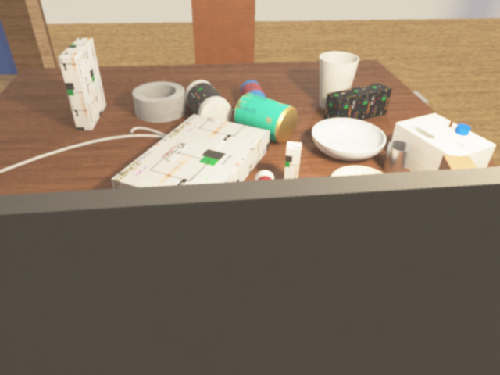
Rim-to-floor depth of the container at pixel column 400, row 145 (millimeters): 46 millimetres
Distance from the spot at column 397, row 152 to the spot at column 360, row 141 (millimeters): 128 millimetres
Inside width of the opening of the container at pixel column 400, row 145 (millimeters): 36 millimetres
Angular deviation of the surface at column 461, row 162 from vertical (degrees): 90 deg
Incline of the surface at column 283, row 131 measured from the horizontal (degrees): 90 deg
